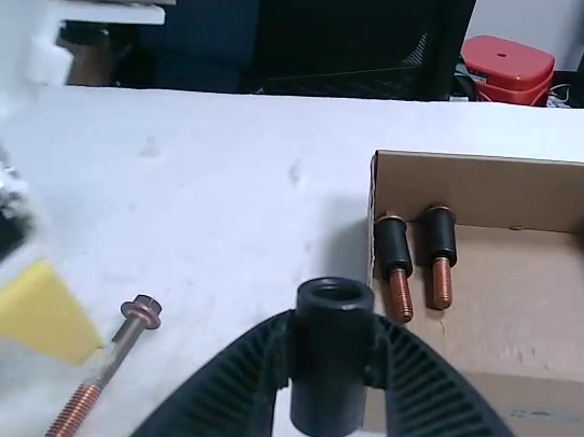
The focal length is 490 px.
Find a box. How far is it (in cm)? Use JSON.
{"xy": [486, 164], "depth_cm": 28.9}
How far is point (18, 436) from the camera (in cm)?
19.8
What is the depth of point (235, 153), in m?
0.38
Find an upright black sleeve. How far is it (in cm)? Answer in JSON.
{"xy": [332, 366], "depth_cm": 11.6}
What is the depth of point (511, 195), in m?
0.30
